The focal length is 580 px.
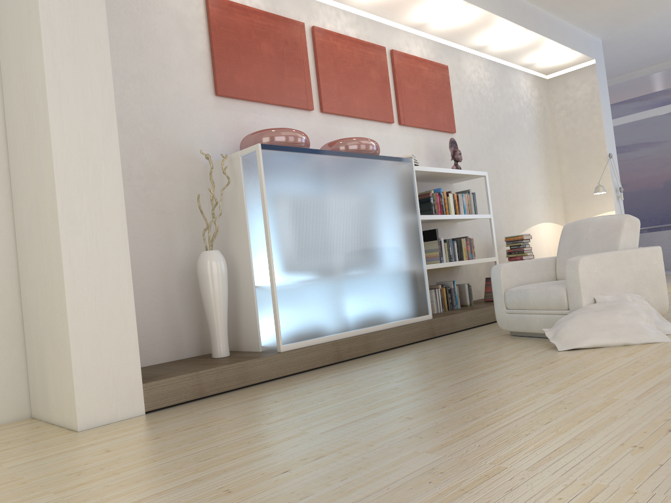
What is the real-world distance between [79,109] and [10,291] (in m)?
1.17

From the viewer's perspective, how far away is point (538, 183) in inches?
319

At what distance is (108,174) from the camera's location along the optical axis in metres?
3.11

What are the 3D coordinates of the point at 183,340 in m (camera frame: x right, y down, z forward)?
(-1.07, 0.62, 4.09)

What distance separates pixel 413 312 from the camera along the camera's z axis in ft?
15.8

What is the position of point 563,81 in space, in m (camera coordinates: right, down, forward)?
(3.34, -2.48, 8.49)

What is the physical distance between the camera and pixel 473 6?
6.03 metres

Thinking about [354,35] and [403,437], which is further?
[354,35]

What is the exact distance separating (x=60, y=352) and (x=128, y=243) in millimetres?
650

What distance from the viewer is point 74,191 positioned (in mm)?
2972

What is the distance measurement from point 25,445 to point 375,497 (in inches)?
75.0

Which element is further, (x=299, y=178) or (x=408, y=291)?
(x=408, y=291)

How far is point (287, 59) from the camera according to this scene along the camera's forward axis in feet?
16.4

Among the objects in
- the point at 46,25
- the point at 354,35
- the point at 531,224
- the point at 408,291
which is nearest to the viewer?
the point at 46,25

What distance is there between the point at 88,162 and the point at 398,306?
260 centimetres

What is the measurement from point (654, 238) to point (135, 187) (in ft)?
33.9

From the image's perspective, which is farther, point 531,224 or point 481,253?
point 531,224

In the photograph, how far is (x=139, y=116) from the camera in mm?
4034

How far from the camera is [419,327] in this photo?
15.7 ft

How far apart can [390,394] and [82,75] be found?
7.57 feet

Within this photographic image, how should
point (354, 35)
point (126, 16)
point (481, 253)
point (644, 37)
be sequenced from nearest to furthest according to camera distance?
point (126, 16) < point (354, 35) < point (481, 253) < point (644, 37)

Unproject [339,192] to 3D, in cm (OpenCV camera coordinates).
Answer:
(3, -44, 436)

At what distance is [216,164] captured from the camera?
424 centimetres
